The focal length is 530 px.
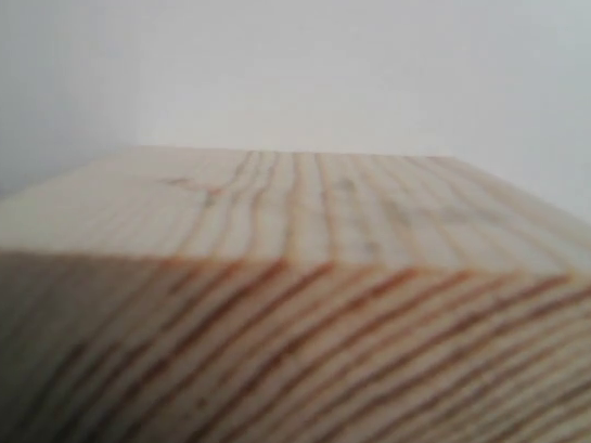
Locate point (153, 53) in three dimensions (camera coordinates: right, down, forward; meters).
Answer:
(-0.033, -0.039, 0.123)

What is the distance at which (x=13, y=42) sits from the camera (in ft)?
0.400

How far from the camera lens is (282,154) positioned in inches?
4.87

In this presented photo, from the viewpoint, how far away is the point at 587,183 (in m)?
0.129

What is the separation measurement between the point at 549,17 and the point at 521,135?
26 mm

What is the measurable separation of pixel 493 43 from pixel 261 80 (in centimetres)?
5.3

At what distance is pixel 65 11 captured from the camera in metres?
0.120

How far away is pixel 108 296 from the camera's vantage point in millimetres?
53

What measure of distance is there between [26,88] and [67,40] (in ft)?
0.050

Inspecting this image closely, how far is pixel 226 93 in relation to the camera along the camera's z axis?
0.125 m

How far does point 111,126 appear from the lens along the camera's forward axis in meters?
0.127

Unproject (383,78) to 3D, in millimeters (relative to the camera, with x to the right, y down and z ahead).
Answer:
(20, -33, 123)

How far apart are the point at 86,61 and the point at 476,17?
0.296 ft

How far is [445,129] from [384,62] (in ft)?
0.070

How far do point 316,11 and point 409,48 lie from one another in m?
0.023

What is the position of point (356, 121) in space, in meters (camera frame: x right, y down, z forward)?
(0.014, -0.024, 0.126)

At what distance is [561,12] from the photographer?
119 millimetres

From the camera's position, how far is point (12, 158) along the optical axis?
129mm
